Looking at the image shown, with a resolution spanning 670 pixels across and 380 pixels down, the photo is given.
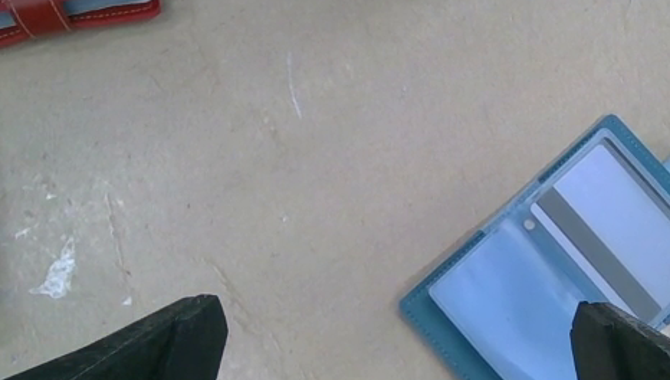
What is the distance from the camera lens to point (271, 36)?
33.9 cm

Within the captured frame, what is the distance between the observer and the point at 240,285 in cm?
31.5

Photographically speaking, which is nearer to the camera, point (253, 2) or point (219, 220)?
point (219, 220)

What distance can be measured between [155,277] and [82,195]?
0.055 m

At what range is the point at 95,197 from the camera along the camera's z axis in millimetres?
325

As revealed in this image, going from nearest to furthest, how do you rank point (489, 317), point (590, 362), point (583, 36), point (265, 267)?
1. point (590, 362)
2. point (489, 317)
3. point (265, 267)
4. point (583, 36)

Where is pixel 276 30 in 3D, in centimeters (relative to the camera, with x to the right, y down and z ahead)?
(-3.0, -8.4, 34.0)

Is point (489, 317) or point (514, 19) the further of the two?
point (514, 19)

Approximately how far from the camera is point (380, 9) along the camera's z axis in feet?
1.120

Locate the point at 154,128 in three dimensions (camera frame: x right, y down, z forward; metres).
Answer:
(-0.090, -0.031, 0.331)

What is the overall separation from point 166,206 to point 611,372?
0.253 meters

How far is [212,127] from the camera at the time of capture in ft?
1.084

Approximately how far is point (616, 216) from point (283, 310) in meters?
0.177

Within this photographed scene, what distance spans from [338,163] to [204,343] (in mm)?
195

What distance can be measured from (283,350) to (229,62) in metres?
0.150

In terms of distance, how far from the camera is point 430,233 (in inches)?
12.51

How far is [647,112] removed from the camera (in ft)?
1.075

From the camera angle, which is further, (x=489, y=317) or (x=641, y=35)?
(x=641, y=35)

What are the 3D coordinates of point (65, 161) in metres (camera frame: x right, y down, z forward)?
(-0.131, -0.013, 0.329)

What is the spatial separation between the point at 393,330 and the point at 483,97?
5.24 inches

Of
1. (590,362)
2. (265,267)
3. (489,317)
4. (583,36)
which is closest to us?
(590,362)

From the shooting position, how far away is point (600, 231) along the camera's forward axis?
0.306m

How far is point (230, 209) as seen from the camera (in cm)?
32.2
